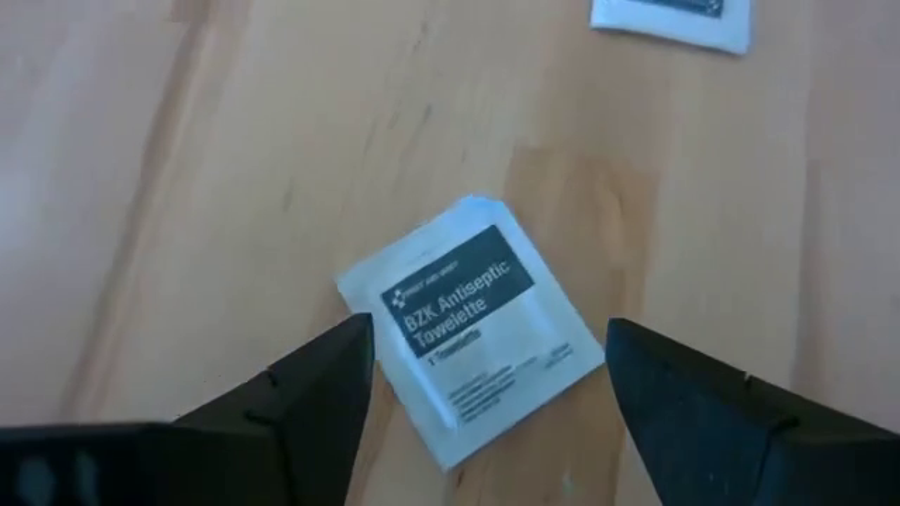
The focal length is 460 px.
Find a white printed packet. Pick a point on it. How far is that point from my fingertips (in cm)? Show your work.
Where the fingertips would meet: at (496, 336), depth ≈ 11.0 cm
White printed packet: at (485, 343), depth ≈ 12.1 cm
Forward = object depth - fingertip depth = 12.1 - 11.0 = 1.1 cm
Right of the fingertips ≈ -0.2 cm
Down from the fingertips ≈ 0.4 cm
Straight-line distance = sqrt(forward^2 + right^2 + down^2) = sqrt(1.1^2 + (-0.2)^2 + 0.4^2) = 1.2 cm
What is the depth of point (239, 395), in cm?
6.7
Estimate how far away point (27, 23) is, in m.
0.14
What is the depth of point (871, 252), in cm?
13.0
